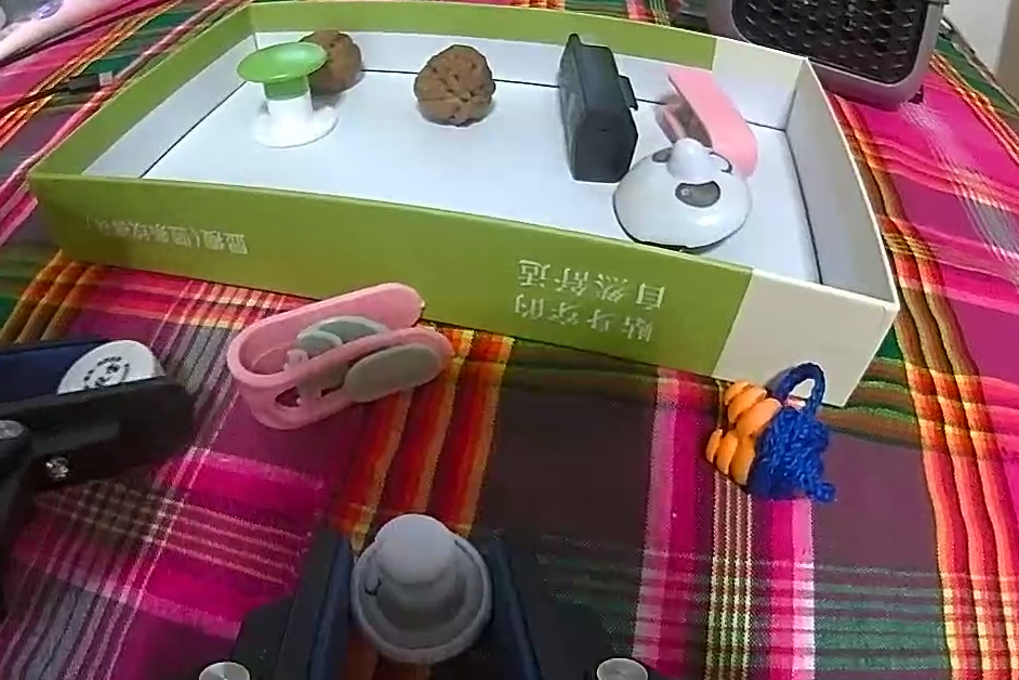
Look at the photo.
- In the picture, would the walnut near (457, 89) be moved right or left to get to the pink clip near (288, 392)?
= left
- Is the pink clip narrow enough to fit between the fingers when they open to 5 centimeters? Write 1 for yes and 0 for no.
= 1
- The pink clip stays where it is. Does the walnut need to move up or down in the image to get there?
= down
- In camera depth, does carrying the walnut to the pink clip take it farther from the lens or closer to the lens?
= closer
